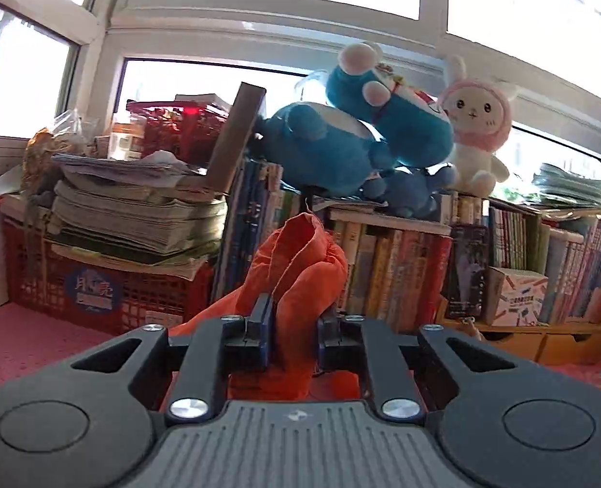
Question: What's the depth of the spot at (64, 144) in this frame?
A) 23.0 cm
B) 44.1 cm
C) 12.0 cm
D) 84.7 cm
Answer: B

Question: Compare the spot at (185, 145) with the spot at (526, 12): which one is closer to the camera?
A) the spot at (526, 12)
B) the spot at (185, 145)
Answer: B

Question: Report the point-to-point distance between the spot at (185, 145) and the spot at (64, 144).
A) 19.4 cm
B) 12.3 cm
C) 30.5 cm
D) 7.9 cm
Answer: A

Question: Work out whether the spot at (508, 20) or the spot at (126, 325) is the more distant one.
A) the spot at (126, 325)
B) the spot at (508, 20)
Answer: B

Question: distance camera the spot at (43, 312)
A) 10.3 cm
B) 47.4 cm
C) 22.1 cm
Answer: B

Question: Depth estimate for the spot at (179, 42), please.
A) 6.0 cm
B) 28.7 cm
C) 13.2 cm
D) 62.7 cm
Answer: D

